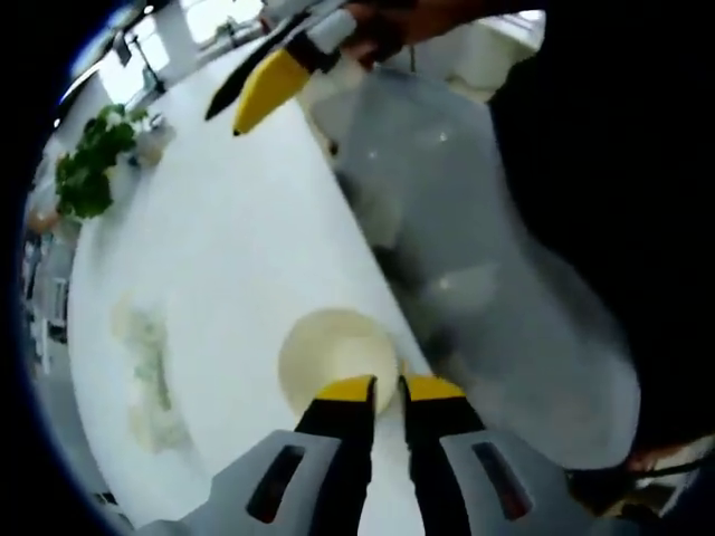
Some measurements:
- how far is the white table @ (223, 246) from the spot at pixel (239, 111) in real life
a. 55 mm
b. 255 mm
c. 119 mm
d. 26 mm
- b.
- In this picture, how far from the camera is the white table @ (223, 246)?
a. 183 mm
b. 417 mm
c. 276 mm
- c.
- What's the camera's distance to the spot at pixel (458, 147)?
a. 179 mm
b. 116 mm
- a.
